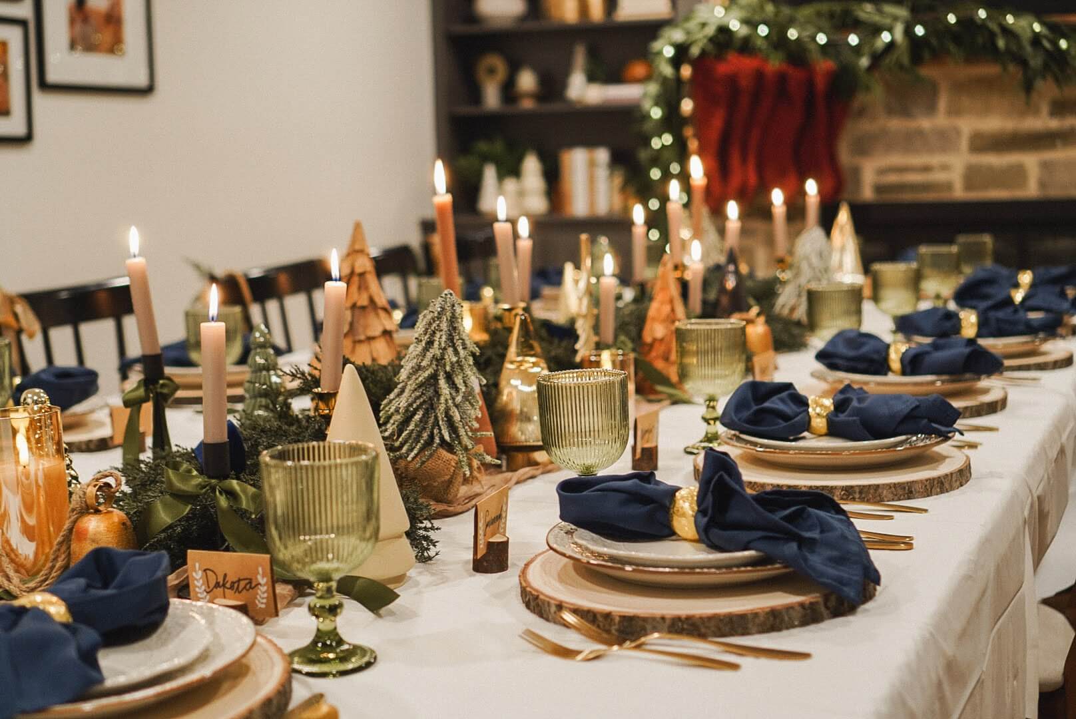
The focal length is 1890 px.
In the real world, how wide is the green ribbed wine glass at column 321, row 536?
Approximately 0.09 meters
What's the range from the camera to the green velvet ribbon bow at column 236, row 526?
Approximately 1.71 meters
Which measures more along its longest side: the gold fork at column 672, row 635 or the wood slice charger at column 675, row 605?
The wood slice charger
How long is it, the green ribbed wine glass at column 321, row 536?
Approximately 0.18 meters
